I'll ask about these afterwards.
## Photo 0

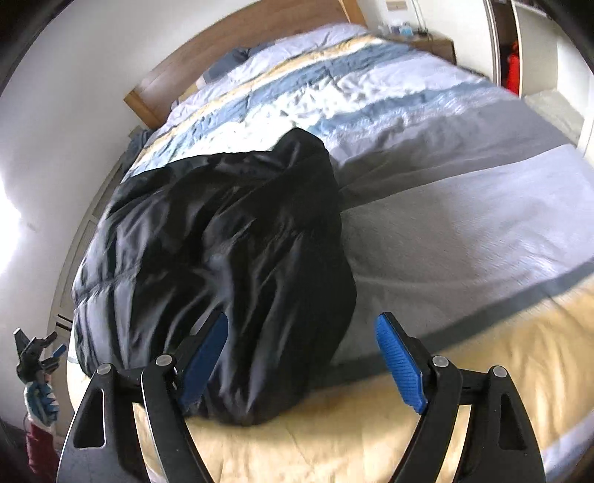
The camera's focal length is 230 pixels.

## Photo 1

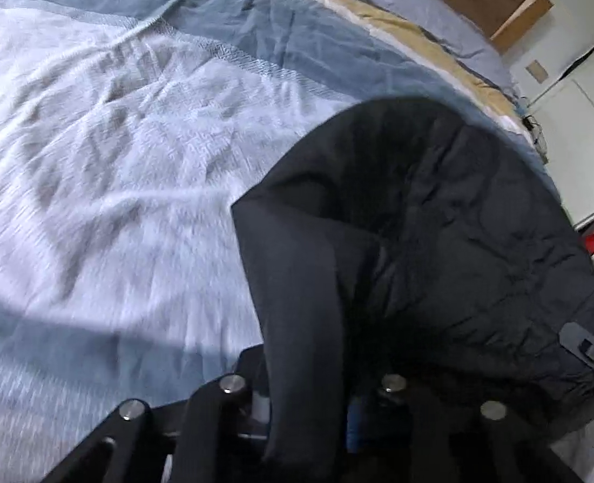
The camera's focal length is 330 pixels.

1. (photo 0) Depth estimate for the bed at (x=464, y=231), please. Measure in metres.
It's about 0.214 m away.
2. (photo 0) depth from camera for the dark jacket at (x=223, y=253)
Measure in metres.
Roughly 0.168 m from the viewpoint.
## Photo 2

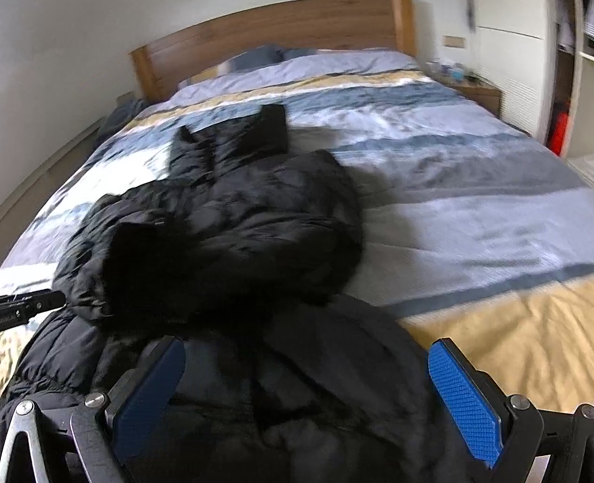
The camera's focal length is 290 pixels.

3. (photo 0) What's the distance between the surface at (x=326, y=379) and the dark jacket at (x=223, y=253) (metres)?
Just about 0.156 m.
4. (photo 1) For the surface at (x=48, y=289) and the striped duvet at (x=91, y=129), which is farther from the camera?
The striped duvet at (x=91, y=129), by depth.
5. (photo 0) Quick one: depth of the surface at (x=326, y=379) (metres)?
I'd say 0.204 m.
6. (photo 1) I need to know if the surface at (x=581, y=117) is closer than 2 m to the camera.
yes
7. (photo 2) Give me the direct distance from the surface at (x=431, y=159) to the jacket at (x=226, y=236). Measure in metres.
My estimate is 0.422 m.
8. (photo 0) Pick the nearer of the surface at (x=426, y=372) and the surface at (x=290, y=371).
The surface at (x=426, y=372), I think.
